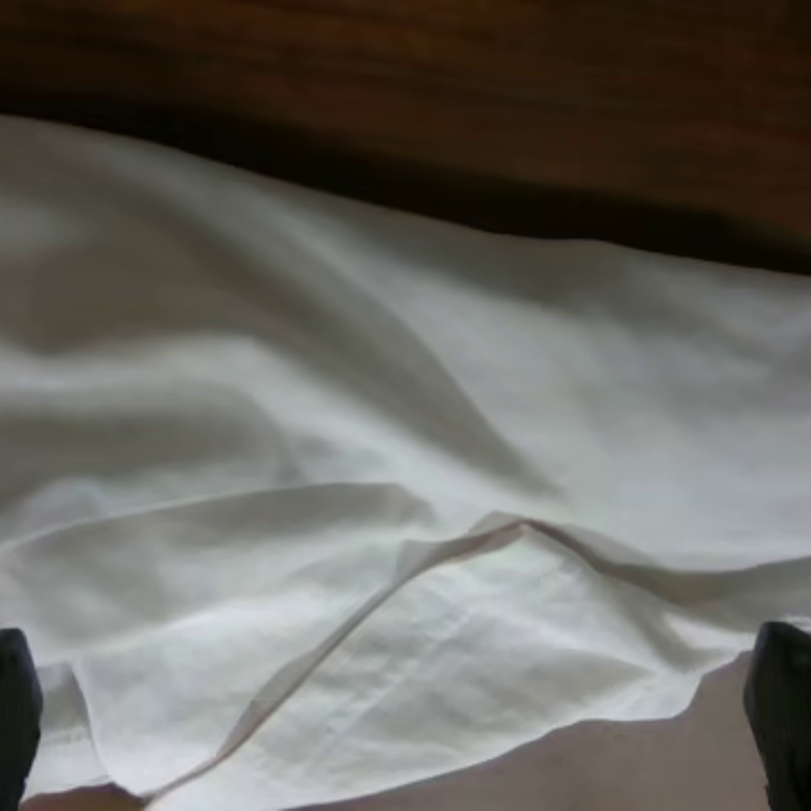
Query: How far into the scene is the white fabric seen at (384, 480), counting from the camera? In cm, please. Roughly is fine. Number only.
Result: 16
